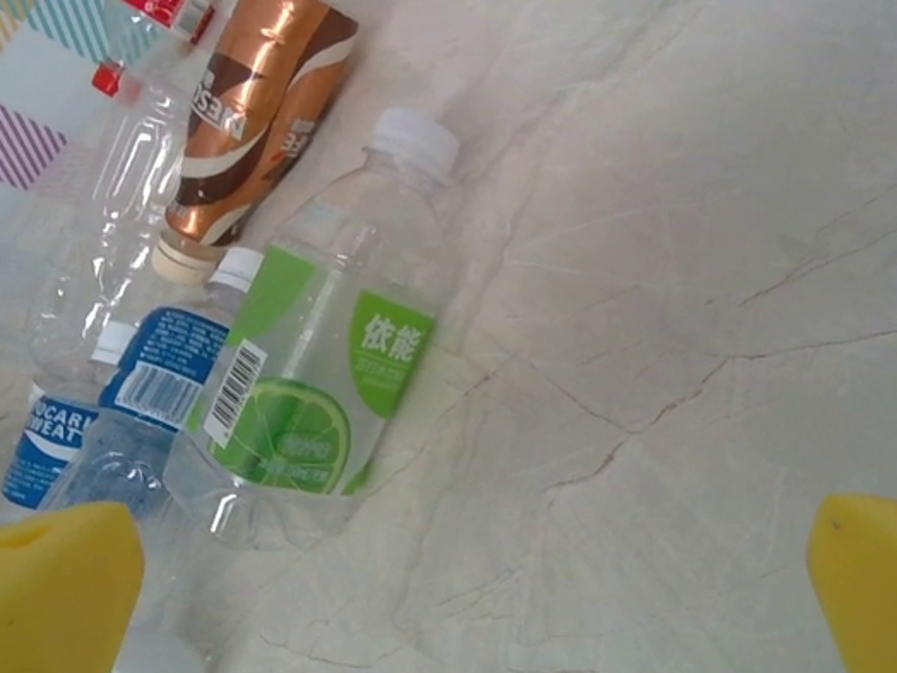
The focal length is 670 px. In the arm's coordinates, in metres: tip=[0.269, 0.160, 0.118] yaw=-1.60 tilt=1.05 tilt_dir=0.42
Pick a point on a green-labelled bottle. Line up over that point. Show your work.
Green-labelled bottle: at (324, 372)
Where the gripper would land: (728, 560)
Gap right in the picture ≈ -0.107 m
Gap up in the picture ≈ 0.060 m
Picture right, in the arm's axes = (cos(yaw), sin(yaw)) = (cos(-1.60), sin(-1.60)) = (-0.029, -1.000)
Picture up, in the arm's axes = (-sin(yaw), cos(yaw)) = (1.000, -0.029)
Move = gap right × picture right + gap up × picture up = -0.107 × (-0.029, -1.000) + 0.060 × (1.000, -0.029) = (0.063, 0.105) m
New position = tip + move = (0.269, 0.160) + (0.063, 0.105) = (0.332, 0.265) m
Distance to move = √(0.063² + 0.105²) = 0.122 m
Lined up before moving (within 0.02 m)? 0.122 ≥ 0.02, so no
